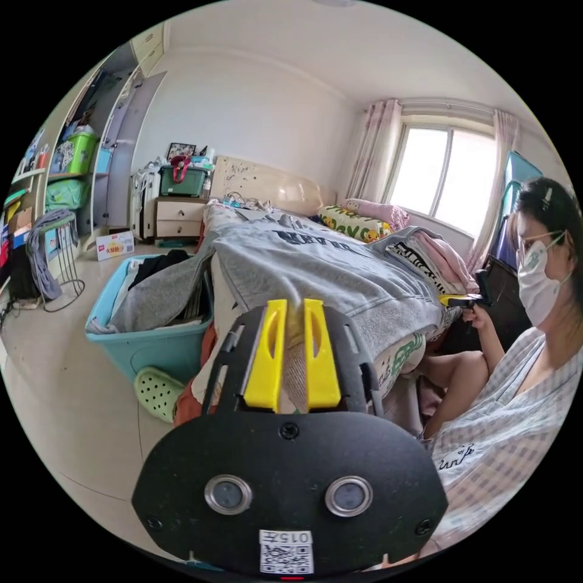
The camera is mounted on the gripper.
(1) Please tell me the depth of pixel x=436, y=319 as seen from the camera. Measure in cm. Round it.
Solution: Approx. 64 cm.
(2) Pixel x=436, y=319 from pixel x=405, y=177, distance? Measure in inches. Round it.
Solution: Approx. 158 in.
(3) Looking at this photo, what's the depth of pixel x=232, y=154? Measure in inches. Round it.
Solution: Approx. 107 in.
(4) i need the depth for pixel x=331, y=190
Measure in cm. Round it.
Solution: Approx. 413 cm.
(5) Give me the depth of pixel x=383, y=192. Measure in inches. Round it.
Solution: Approx. 128 in.
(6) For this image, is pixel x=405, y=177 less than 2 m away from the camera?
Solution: No.
